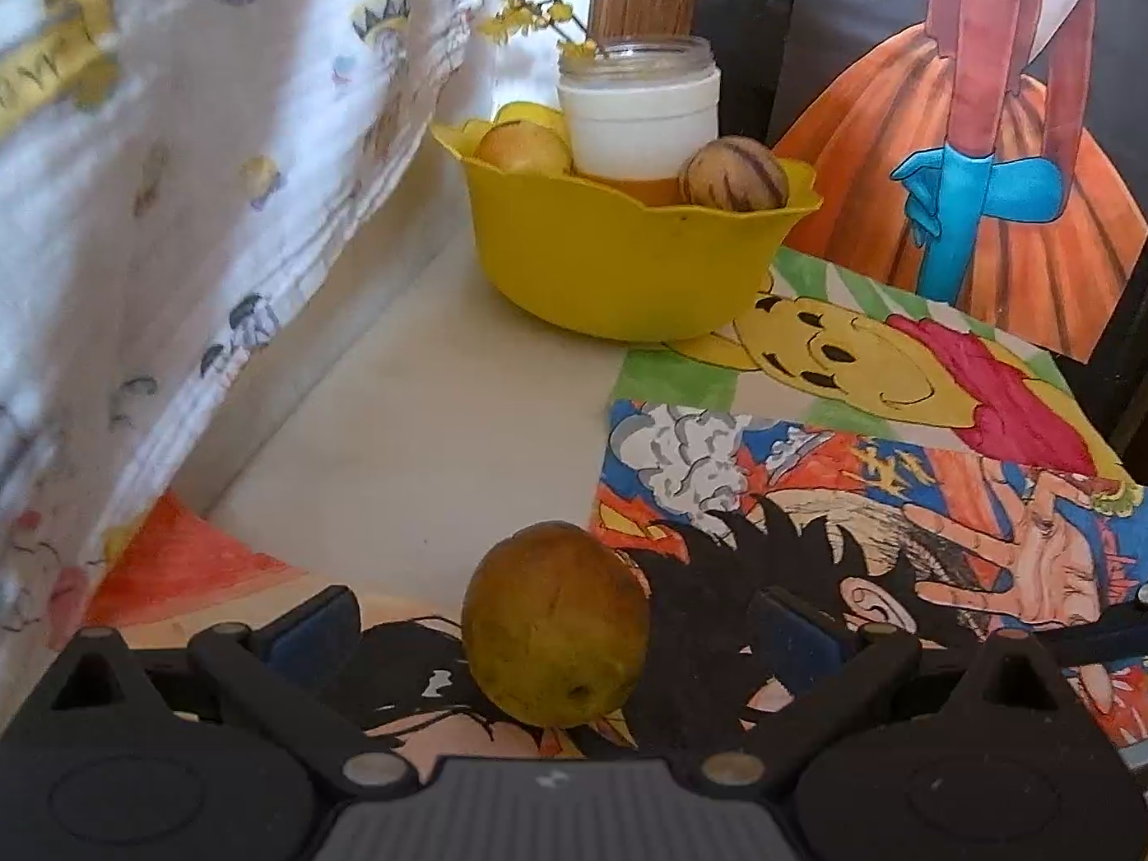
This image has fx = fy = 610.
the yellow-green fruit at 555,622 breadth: 0.050 metres
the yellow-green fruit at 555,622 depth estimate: 0.142 metres
